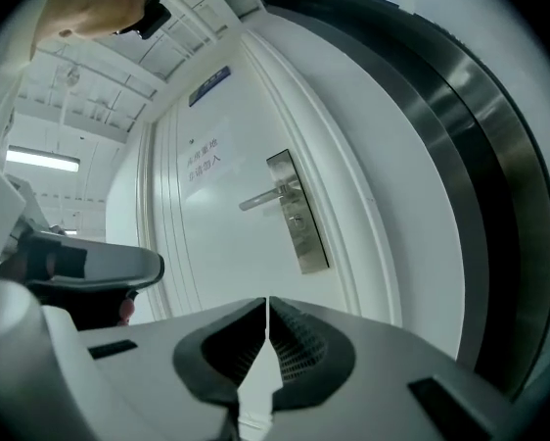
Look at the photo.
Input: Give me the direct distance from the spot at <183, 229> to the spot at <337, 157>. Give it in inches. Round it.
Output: 24
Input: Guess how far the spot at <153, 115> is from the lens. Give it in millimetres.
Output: 784
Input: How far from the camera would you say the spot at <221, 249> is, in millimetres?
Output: 469
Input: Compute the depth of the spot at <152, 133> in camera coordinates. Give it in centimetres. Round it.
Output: 80
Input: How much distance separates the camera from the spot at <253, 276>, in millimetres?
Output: 414
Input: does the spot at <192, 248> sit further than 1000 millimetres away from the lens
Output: No
